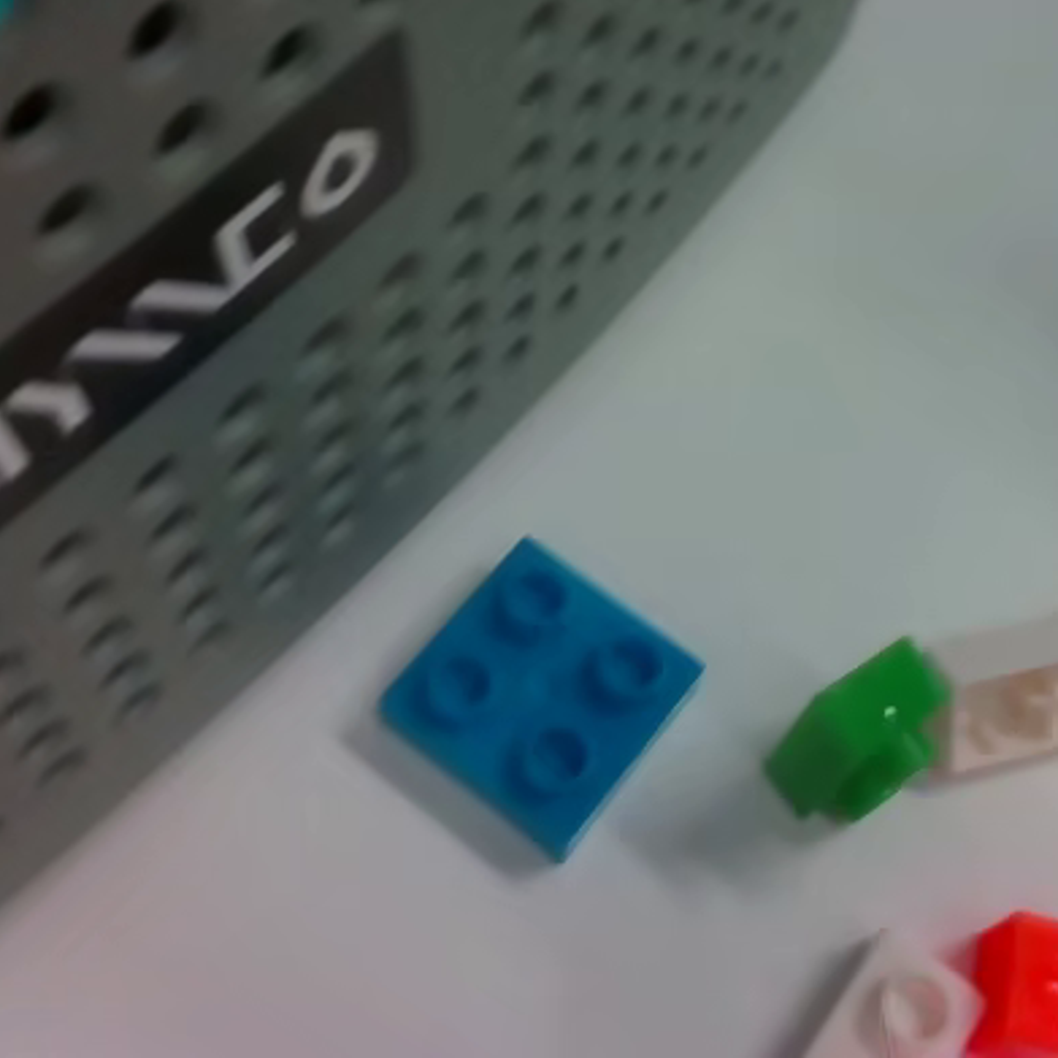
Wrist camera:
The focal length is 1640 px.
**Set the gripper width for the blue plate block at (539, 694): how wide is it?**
about 3.1 cm

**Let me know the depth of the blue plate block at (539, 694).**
about 21.7 cm

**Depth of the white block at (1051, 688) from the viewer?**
about 22.7 cm

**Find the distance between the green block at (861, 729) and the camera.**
about 19.9 cm

